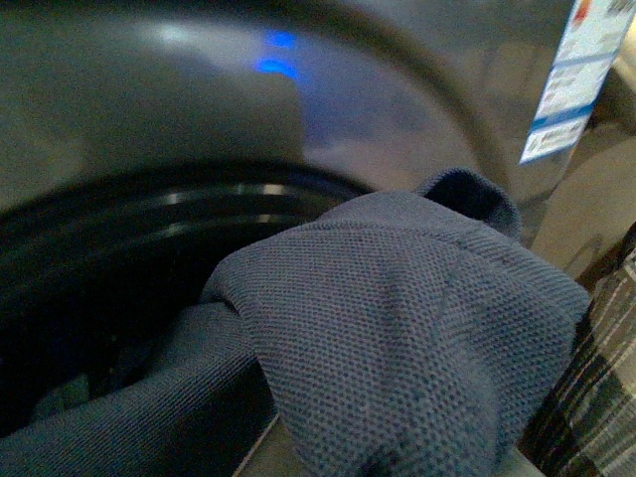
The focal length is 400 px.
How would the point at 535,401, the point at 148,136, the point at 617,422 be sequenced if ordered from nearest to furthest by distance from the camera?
1. the point at 535,401
2. the point at 148,136
3. the point at 617,422

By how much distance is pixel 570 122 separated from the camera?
0.26 meters

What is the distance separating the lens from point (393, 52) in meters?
0.17

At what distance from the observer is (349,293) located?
2.57 inches

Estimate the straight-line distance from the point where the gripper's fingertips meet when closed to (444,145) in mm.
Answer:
154

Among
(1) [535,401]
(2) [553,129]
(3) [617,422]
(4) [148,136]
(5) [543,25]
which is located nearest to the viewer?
(1) [535,401]

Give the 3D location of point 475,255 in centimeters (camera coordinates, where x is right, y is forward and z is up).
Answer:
(2.6, 6.5, -0.2)

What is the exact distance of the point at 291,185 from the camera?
0.20m

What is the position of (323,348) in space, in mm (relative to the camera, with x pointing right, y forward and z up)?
(1, 60, -16)

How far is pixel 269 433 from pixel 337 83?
146 millimetres

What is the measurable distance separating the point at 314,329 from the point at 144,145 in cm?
12.3

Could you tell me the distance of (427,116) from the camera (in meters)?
0.20

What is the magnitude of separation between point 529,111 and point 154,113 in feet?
0.69

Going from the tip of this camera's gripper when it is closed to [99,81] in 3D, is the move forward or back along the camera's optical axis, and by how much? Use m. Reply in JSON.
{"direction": "forward", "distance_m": 0.030}

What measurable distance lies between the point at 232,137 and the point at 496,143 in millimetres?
162

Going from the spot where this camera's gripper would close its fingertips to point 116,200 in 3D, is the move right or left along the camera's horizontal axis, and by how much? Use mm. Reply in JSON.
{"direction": "left", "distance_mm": 94}

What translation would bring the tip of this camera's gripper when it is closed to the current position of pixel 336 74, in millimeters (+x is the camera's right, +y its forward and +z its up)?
(-2, 64, 90)

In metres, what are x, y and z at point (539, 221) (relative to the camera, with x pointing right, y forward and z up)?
(0.177, 0.315, 0.019)

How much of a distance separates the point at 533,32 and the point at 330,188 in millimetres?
130

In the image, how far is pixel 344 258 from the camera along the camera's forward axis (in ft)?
0.23

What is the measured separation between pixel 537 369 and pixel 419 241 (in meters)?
0.03

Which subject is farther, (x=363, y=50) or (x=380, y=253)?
(x=363, y=50)

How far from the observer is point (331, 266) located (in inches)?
2.78

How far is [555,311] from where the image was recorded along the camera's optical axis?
6.2cm

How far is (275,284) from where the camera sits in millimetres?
72

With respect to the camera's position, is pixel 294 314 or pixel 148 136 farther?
pixel 148 136

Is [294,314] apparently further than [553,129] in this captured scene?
No
